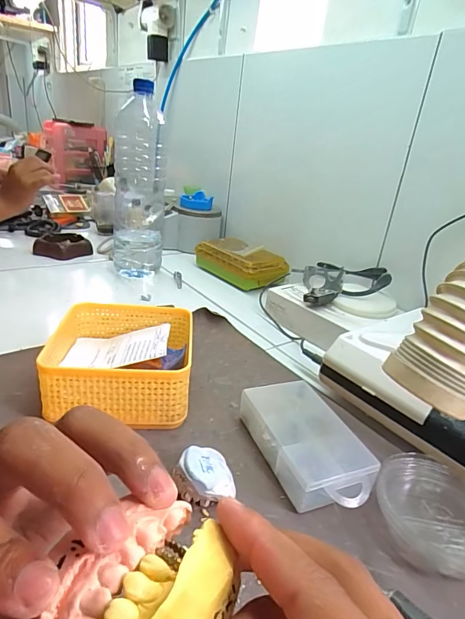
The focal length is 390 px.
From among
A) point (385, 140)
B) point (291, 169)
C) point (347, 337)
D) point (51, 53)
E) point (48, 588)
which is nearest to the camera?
point (48, 588)

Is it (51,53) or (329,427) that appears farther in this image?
(51,53)

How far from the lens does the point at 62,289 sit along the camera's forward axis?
697 millimetres

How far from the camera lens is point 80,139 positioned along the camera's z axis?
51.08 inches

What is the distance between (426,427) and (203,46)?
87.1 cm

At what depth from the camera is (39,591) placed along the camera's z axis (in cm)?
11.6

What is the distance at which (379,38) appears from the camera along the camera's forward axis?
0.529 meters

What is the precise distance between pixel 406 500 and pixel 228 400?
0.184 m

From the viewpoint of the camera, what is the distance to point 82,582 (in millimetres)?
123

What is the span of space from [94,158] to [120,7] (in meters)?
0.426

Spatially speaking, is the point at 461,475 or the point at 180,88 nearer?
the point at 461,475

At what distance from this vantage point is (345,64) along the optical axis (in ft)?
1.981

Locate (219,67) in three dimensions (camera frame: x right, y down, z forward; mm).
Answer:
(-29, -540, 862)

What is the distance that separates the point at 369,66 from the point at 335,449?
1.845 feet

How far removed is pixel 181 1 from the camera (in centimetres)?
90.8

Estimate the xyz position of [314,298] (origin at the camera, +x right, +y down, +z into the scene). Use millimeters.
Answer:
(113, -14, 535)

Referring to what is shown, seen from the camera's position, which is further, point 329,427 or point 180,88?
point 180,88

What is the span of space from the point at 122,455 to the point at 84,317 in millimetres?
316

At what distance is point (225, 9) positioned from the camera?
785 mm

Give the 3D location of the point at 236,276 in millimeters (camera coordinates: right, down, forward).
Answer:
(7, -59, 699)

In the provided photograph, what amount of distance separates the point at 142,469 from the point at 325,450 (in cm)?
21.2

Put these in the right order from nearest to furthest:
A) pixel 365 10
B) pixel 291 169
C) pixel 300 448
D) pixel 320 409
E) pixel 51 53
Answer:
pixel 300 448
pixel 320 409
pixel 365 10
pixel 291 169
pixel 51 53

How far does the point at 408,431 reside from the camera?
35.8cm
